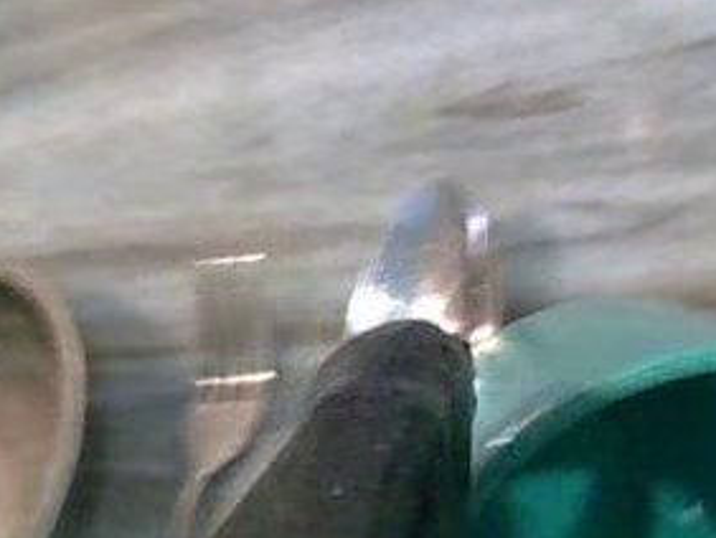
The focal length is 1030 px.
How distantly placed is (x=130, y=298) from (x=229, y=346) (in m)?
0.05

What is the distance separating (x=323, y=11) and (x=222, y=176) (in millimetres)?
73

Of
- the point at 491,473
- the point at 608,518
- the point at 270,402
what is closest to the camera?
the point at 491,473

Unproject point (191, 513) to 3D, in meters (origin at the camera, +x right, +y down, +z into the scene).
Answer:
(-0.039, 0.059, 0.258)

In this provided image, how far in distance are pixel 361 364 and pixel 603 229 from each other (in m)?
0.18

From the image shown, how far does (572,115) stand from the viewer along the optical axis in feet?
0.93

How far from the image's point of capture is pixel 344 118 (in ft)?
1.07

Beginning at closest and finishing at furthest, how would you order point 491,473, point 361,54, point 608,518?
point 491,473 < point 608,518 < point 361,54

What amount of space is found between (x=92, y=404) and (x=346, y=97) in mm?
120

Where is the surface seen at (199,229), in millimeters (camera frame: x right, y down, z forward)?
(-47, -12, 326)

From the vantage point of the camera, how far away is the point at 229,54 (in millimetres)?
375

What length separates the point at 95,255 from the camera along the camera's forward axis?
341mm

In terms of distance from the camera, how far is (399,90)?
1.059ft

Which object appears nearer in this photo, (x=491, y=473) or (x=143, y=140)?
(x=491, y=473)

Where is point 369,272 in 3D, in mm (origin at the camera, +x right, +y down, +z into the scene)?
(3, 1, 244)

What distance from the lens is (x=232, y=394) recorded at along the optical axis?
0.27 metres

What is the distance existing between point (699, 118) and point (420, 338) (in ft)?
0.64

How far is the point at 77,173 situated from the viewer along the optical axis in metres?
0.37

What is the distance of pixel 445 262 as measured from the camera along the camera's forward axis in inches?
9.32

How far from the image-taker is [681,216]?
0.25 m

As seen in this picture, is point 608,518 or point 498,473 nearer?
point 498,473

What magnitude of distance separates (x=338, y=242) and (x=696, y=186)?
3.99 inches

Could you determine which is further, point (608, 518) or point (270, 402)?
point (270, 402)
